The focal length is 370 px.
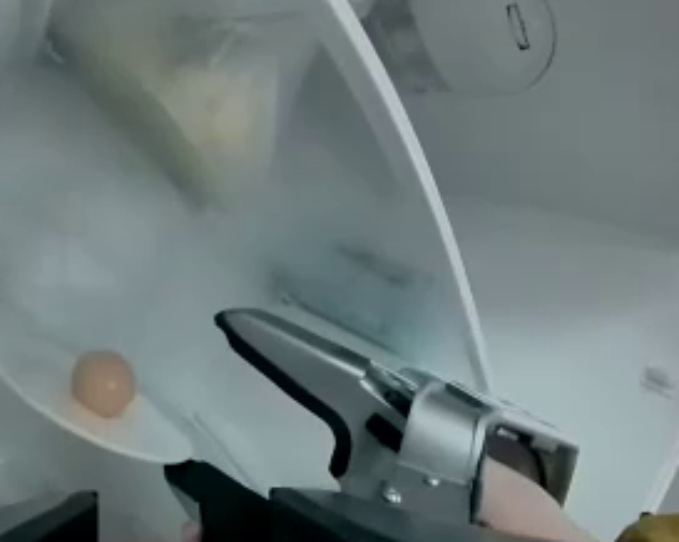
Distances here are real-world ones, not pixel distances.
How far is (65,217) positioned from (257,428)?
300 mm

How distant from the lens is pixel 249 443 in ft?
1.234

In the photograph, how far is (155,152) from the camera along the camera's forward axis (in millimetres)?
313

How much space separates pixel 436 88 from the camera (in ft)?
1.177

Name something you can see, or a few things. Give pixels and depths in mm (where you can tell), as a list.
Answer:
- white bag (225, 48): 243 mm
- small white plate (38, 371)
- brown egg (103, 381)

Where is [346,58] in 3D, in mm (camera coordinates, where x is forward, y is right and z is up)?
(118, 6, 68)

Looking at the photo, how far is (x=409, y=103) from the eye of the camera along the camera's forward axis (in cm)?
39.5

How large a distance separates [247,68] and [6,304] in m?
0.295

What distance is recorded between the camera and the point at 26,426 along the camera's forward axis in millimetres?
256

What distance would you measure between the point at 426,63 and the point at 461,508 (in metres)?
0.335

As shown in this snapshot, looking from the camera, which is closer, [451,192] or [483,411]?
[483,411]

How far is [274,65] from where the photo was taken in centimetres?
28.1

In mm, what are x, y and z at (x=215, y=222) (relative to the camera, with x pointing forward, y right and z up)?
(399, -134, 56)

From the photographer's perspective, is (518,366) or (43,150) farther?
(518,366)

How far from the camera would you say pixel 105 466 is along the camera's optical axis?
11.60 inches

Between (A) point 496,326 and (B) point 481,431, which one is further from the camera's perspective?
(A) point 496,326

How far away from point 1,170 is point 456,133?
434mm

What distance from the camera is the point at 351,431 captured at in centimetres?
15.3
